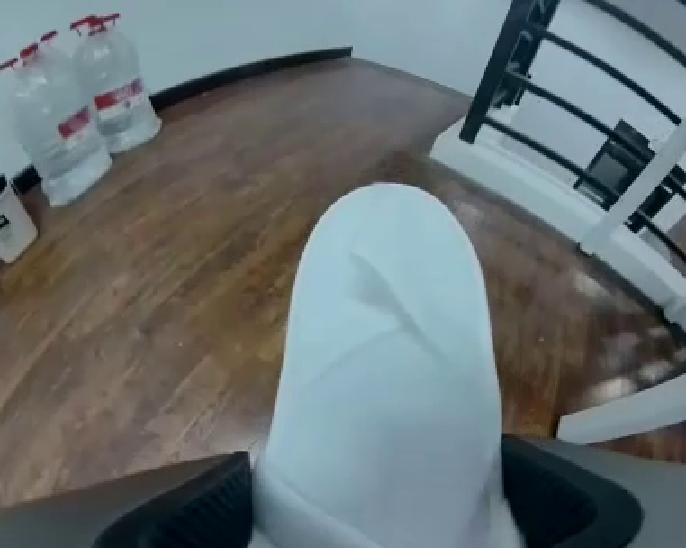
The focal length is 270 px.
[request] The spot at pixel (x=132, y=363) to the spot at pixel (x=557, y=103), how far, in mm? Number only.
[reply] 1404
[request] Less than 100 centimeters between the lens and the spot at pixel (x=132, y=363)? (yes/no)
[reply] Yes
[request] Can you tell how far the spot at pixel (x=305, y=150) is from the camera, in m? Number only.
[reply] 0.993
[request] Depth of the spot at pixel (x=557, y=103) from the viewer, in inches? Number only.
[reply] 28.0
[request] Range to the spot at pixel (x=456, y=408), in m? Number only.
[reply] 0.091
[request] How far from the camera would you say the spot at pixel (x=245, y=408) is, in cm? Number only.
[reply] 42.6
